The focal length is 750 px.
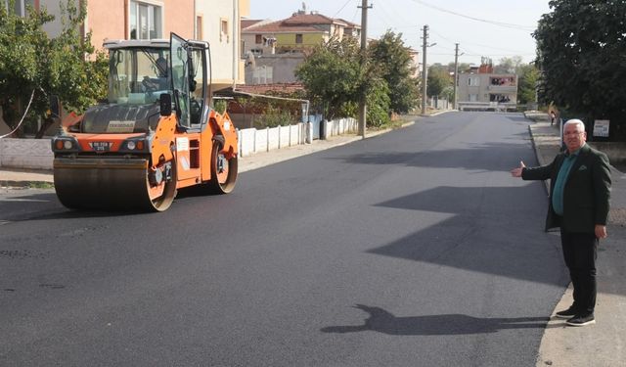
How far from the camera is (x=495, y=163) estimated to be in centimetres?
2480

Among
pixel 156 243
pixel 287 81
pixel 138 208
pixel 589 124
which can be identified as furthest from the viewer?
pixel 287 81

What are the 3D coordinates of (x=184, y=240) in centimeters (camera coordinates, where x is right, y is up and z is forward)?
(-178, -79, 1041)

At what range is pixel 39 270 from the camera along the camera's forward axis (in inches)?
332

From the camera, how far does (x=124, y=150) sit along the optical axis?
1209 cm

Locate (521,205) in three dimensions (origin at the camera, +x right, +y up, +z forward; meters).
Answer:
(4.22, -0.43, 15.20)

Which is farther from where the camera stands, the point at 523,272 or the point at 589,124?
the point at 589,124

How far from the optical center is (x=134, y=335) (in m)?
6.25

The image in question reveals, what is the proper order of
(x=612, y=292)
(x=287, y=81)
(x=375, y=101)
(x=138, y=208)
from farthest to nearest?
(x=287, y=81) > (x=375, y=101) > (x=138, y=208) > (x=612, y=292)

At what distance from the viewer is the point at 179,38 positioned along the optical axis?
13.6 m

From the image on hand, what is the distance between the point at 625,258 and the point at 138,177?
732 cm

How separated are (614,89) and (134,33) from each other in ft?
53.4

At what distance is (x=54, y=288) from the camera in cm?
772

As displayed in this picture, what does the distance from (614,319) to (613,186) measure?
435 inches

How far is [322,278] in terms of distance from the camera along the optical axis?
8.45 meters

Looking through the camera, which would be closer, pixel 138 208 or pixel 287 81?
pixel 138 208

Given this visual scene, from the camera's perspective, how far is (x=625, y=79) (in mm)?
25234

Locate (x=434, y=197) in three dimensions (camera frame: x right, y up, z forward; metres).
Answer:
(2.59, -0.29, 15.98)

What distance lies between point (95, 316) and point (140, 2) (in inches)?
787

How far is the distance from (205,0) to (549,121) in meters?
38.6

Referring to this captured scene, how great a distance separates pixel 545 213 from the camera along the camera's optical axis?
1413 cm

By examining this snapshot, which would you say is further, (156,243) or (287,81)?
(287,81)

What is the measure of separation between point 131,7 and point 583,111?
16769 mm
